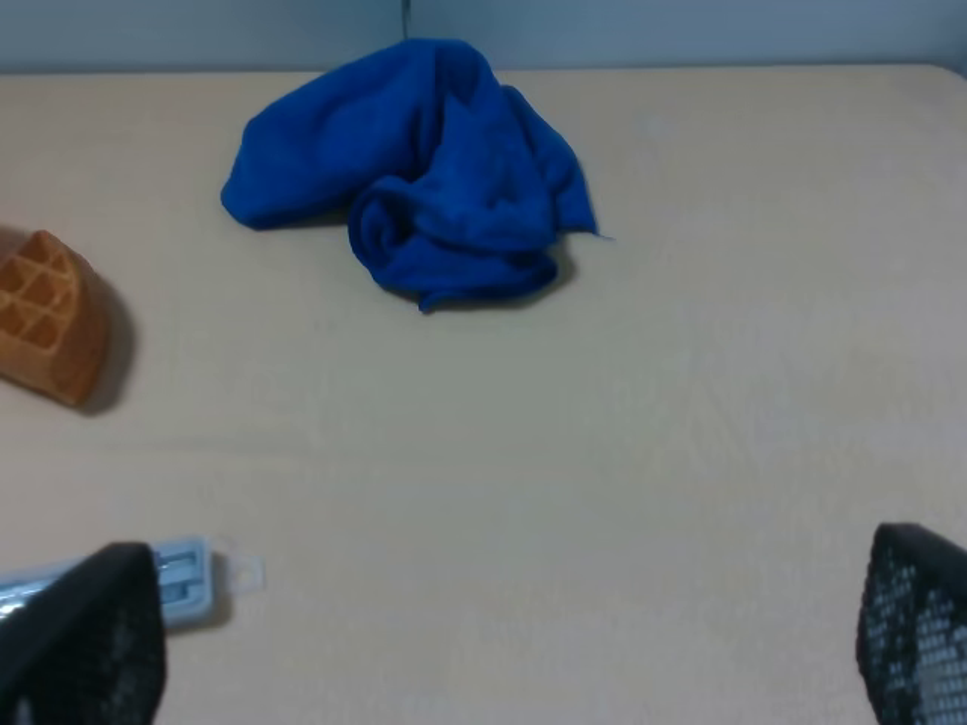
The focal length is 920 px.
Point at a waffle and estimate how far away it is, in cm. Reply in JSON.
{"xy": [50, 317], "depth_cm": 45.8}
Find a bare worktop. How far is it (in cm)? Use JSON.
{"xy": [680, 453], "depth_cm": 44.8}
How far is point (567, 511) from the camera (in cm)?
42.7
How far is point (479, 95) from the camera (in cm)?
56.0
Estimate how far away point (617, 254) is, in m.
0.537
